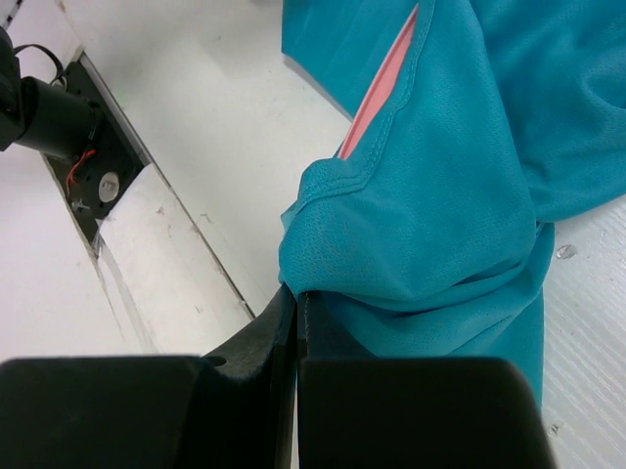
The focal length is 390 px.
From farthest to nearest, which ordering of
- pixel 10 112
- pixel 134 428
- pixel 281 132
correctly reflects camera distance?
pixel 10 112, pixel 281 132, pixel 134 428

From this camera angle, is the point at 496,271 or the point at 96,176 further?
the point at 96,176

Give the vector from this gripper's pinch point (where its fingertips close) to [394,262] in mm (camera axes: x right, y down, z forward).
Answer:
(36, -9, 2)

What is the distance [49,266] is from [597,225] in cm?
47.2

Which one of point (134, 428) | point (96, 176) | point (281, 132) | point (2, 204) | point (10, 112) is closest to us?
point (134, 428)

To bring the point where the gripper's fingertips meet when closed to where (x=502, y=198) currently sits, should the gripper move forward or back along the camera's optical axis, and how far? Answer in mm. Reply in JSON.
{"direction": "forward", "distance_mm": 21}

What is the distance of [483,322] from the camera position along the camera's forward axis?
170 millimetres

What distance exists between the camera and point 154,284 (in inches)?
12.46

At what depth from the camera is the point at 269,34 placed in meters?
0.294

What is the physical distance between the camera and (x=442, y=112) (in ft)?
0.595

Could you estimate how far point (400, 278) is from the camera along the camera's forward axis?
151 mm

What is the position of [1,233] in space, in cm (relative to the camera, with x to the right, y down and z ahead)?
(-38.7, -0.5, 47.2)

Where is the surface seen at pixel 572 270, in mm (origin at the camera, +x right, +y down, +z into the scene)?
(120, 15, 178)

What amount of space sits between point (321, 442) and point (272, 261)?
0.235 metres

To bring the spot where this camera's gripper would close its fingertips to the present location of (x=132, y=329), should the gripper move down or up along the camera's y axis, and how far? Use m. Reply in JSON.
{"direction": "down", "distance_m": 0.058}

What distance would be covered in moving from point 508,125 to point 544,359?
11.0cm

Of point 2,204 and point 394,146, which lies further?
point 2,204

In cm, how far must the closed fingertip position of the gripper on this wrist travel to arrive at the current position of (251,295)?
12.5

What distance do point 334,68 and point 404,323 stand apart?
0.573 feet

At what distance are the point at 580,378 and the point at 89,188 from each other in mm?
417

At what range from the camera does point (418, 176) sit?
17.6cm

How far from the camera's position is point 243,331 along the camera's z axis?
0.094m

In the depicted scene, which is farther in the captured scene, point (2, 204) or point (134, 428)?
point (2, 204)

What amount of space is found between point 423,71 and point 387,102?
2.2cm

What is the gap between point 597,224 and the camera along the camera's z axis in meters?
0.176

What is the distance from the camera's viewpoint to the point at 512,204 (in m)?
0.169

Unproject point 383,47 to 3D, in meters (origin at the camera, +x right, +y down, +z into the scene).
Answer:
(0.042, -0.116, 0.234)
